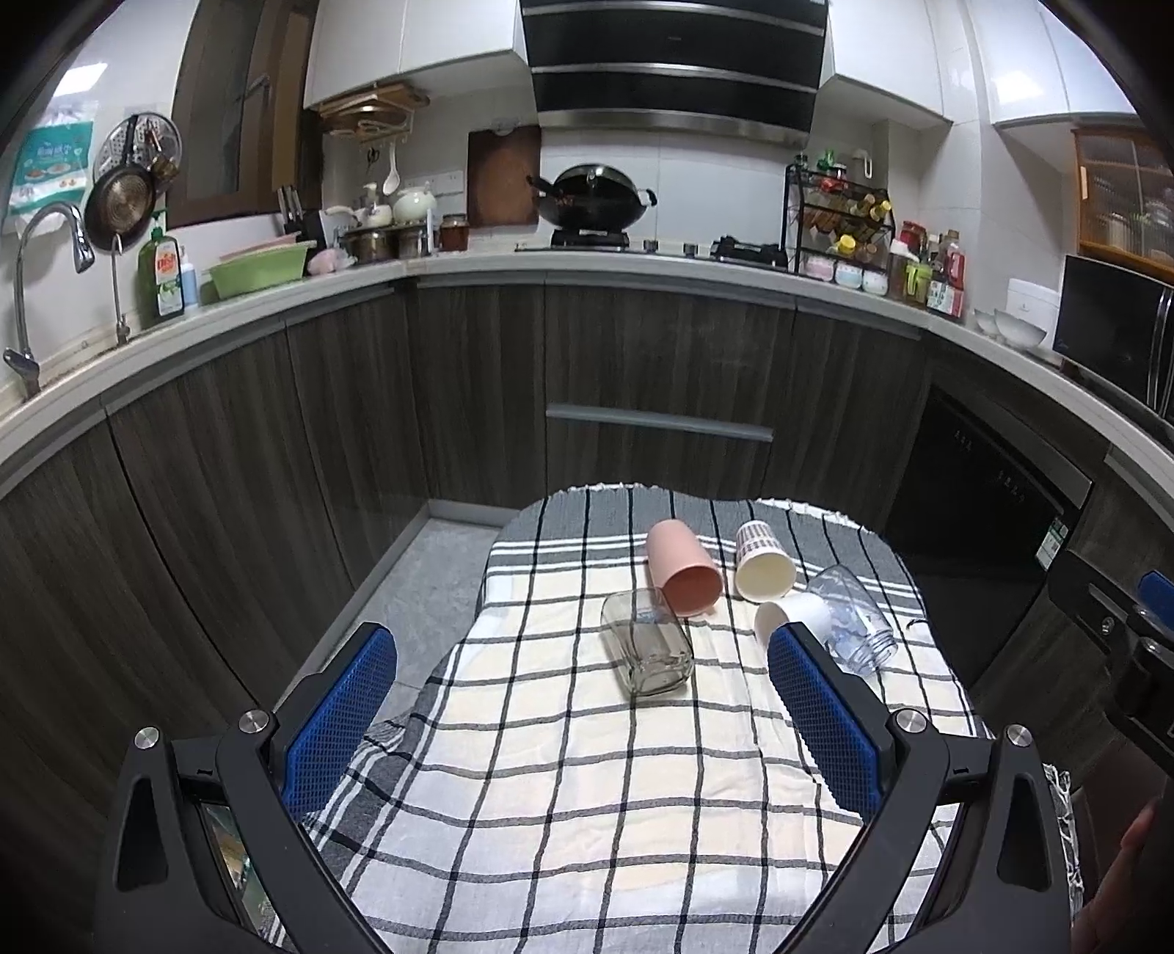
<question>Need depth of the patterned paper cup seen at (764,562) from the camera.</question>
<answer>48 cm</answer>
<question>What's the physical length of the pink cup seen at (683,567)?</question>
<answer>12 cm</answer>
<question>what's the real distance the checked cloth seen at (573,771) to the pink cup seen at (683,567)</question>
<answer>23 cm</answer>
<question>Say which is more distant from the camera: the checked cloth or the pink cup seen at (683,567).</question>
<answer>The pink cup</answer>
